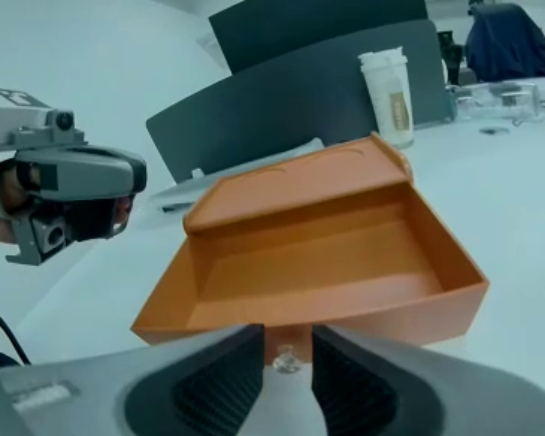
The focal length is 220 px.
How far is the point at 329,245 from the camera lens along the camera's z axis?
241 millimetres

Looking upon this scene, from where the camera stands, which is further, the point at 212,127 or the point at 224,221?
the point at 212,127

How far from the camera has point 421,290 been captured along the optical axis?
6.10 inches

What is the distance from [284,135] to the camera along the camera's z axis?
1.877 feet

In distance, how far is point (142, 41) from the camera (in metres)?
1.649

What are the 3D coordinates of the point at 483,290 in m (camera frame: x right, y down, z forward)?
(0.113, 0.040, 0.090)

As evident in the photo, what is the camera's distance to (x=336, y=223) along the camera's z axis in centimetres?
23.9

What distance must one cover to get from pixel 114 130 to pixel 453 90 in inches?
73.40

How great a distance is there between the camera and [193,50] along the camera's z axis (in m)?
2.379

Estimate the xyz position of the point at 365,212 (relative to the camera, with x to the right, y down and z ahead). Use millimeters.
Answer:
(98, -5, 227)

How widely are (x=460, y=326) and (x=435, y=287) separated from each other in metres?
0.046

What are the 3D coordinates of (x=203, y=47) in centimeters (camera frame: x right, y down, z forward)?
(-98.3, -233.9, 260.5)

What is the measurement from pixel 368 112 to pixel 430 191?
1.049ft

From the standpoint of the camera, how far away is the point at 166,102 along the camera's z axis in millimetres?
1893

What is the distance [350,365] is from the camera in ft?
0.243

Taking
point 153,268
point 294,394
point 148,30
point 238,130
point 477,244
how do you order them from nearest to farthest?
point 294,394, point 477,244, point 153,268, point 238,130, point 148,30

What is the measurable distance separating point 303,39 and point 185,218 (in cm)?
62.5

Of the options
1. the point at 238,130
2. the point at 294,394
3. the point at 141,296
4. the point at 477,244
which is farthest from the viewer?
the point at 238,130

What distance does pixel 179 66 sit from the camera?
2.120m

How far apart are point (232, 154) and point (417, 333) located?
2.005 feet

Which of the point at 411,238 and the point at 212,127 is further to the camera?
the point at 212,127

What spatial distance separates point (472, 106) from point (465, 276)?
0.595m
